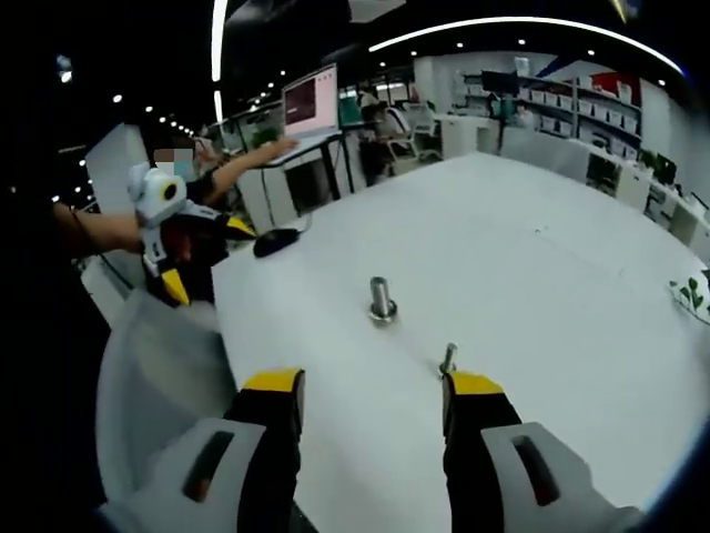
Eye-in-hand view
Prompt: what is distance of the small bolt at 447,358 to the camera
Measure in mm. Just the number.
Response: 208

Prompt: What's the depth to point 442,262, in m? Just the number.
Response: 0.372

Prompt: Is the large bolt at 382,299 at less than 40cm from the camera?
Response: Yes.

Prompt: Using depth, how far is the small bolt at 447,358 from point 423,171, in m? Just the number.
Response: 0.708

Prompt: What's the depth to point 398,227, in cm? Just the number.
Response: 48.3

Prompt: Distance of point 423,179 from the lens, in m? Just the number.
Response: 0.687

